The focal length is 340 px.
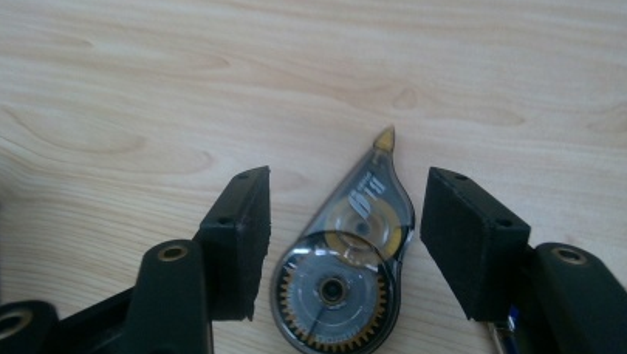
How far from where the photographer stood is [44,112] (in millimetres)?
197

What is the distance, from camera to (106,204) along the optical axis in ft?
0.546

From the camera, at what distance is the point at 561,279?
0.198 feet

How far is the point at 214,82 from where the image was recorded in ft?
0.637

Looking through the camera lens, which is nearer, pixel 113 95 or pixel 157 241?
pixel 157 241

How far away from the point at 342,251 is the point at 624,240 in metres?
0.118

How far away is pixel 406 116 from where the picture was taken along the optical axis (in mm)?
173

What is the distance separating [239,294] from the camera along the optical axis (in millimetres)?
74

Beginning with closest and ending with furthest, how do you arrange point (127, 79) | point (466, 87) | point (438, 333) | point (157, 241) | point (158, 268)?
point (158, 268) < point (438, 333) < point (157, 241) < point (466, 87) < point (127, 79)

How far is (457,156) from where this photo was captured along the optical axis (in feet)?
0.528

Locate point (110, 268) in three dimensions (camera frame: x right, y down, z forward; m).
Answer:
(-0.092, 0.042, 0.152)

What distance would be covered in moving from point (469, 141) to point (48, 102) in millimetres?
238

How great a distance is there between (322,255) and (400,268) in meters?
0.031

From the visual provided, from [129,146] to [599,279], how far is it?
196 millimetres

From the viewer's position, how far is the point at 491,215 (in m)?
0.073

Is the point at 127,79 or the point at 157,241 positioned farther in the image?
the point at 127,79

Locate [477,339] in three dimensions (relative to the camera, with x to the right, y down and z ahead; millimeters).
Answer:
(63, 62, 127)

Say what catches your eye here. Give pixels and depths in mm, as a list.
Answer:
- roller [342,268]: 129 mm
